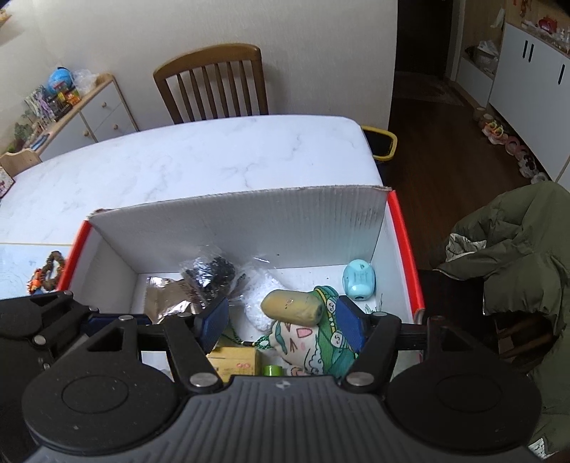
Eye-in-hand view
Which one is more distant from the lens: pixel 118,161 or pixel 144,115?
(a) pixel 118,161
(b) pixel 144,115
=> b
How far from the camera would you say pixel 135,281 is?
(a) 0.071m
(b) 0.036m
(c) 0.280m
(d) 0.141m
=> c
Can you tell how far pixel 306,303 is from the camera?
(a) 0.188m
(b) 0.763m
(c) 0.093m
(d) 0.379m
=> a
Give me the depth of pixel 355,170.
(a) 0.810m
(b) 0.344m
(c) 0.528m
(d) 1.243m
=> b
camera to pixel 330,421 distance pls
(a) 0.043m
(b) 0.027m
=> a
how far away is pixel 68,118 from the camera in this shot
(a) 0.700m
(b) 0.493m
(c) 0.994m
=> a
